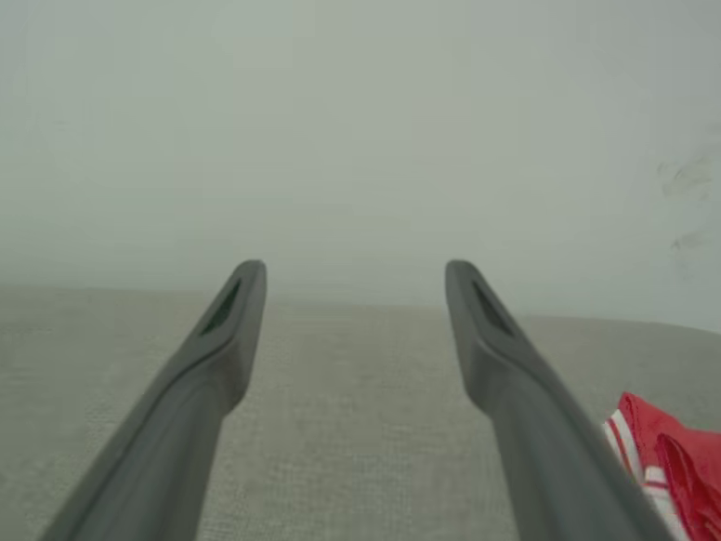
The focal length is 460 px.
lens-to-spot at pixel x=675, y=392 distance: 358 millimeters
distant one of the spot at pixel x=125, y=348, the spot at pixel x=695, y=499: the spot at pixel x=125, y=348
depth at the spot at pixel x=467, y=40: 529 millimeters
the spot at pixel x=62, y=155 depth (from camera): 655 millimeters
